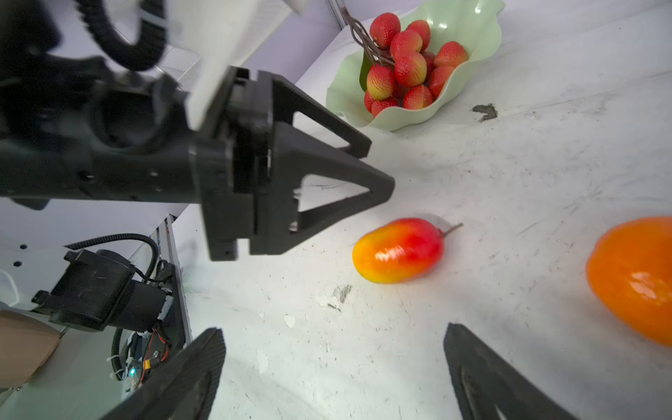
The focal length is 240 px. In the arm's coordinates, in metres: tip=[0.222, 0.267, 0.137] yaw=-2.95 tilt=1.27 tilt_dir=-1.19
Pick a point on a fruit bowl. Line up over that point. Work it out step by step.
Fruit bowl: pixel (463, 21)
Spot straight below the gripper: (417, 380)
Offset right in the image ≈ 0.165 m
Offset up in the image ≈ 0.342 m
Image right, in the arm's axes = (cos(yaw), sin(yaw)) = (cos(-2.95), sin(-2.95)) = (-0.982, -0.190)
Image up, in the arm's axes = (-sin(yaw), cos(yaw)) = (0.190, -0.982)
Move = offset right · image right + offset up · image up = 0.165 · (-0.982, -0.190) + 0.342 · (0.190, -0.982) = (-0.097, -0.367) m
Target = tip + move = (0.222, 0.267) + (-0.097, -0.367) = (0.125, -0.100) m
Distance to move = √((-0.097)² + (-0.367)²) = 0.380 m
Already lined up (within 0.02 m)? 0.380 ≥ 0.02, so no
